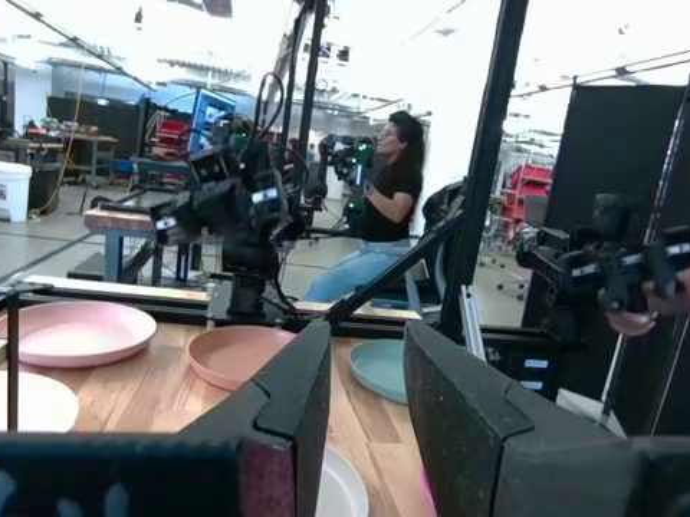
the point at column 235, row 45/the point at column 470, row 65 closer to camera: the point at column 470, row 65
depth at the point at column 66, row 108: 4.85 meters
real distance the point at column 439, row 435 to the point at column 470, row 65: 4.60 meters
